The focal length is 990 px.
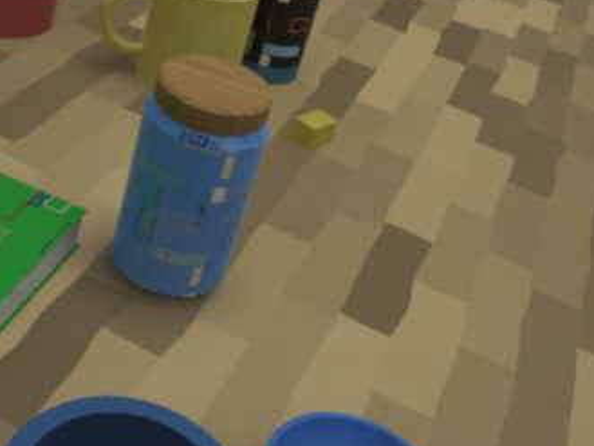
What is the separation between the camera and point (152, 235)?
50.1 cm

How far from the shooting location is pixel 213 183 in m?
0.48

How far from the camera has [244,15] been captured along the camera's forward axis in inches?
27.07

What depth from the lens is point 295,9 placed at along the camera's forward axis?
2.411ft

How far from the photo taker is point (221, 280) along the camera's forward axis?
53.9 cm

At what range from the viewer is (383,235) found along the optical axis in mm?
637

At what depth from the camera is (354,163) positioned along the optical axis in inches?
27.70

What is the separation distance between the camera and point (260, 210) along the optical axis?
62.1cm

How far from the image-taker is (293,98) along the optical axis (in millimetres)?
761
